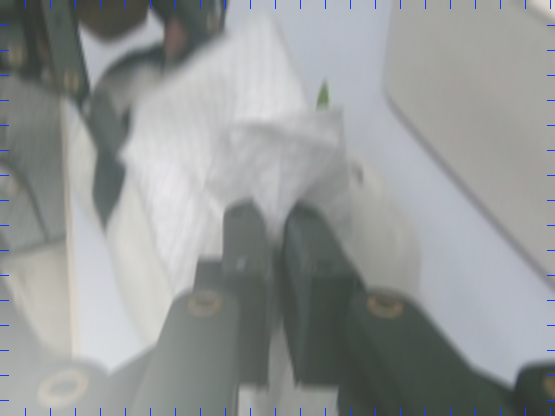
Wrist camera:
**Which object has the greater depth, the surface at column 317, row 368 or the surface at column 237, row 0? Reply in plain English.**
The surface at column 237, row 0 is more distant.

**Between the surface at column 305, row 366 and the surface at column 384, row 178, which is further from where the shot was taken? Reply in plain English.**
The surface at column 384, row 178 is the farther one.

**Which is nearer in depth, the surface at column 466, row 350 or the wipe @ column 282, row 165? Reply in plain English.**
The wipe @ column 282, row 165, by the look of it.

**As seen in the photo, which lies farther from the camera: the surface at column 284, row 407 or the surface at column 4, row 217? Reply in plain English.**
The surface at column 4, row 217 is farther.

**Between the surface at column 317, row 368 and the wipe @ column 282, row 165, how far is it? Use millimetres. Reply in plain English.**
Approximately 44 millimeters.

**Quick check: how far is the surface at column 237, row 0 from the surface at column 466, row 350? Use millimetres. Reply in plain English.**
I'd say 428 millimeters.

